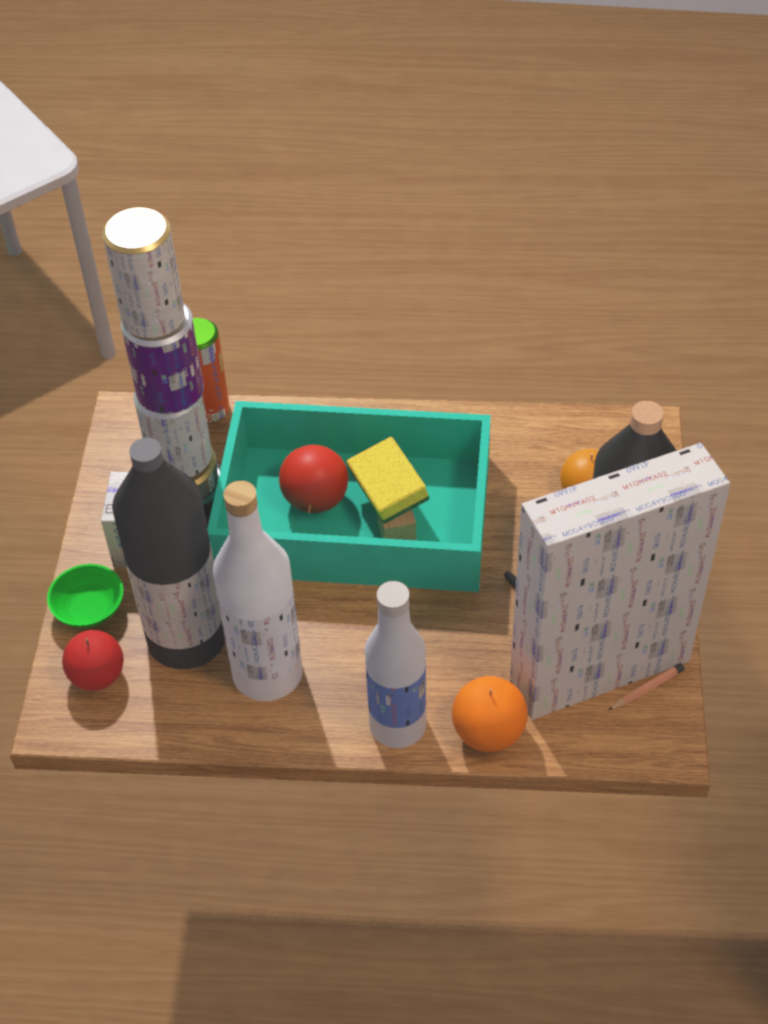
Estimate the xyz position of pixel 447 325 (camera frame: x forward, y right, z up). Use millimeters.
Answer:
(3023, 124, 365)

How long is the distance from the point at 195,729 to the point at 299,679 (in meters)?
0.122

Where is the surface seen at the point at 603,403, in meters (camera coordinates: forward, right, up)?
(2.882, 0.410, 0.203)

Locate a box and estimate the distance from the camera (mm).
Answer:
(613, 578), 1471 mm

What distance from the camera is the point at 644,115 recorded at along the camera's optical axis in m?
3.422

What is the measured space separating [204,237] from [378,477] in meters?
1.596

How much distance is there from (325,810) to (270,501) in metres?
0.730

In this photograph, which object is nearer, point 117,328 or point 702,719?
point 702,719

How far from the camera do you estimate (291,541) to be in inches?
66.36

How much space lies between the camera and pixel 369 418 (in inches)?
70.95

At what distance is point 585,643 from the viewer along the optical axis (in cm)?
154.2

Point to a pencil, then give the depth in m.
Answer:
[649,685], 1.631 m

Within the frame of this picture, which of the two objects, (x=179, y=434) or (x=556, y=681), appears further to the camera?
(x=179, y=434)

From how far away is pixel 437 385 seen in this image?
2923 mm

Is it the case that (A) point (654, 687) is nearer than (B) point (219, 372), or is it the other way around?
(A) point (654, 687)

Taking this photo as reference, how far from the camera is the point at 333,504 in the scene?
5.790 ft

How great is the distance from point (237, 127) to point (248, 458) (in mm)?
1774

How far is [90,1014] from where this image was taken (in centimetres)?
217.6

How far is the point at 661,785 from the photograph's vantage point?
5.165 feet
